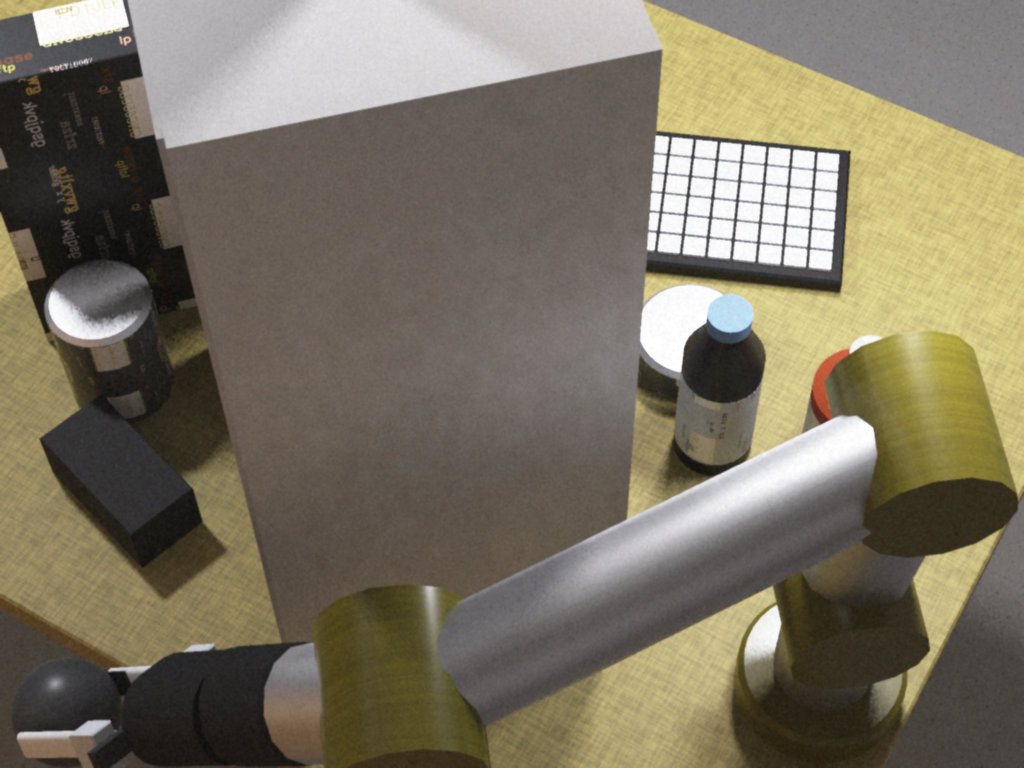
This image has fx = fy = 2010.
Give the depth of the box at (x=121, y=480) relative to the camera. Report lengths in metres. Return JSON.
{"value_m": 1.38}

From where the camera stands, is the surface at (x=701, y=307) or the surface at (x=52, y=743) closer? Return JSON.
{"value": "surface at (x=52, y=743)"}

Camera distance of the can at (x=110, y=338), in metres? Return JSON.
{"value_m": 1.37}

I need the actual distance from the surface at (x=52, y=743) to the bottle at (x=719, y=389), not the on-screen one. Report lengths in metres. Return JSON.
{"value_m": 0.48}

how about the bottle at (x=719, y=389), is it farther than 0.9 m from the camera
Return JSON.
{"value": true}

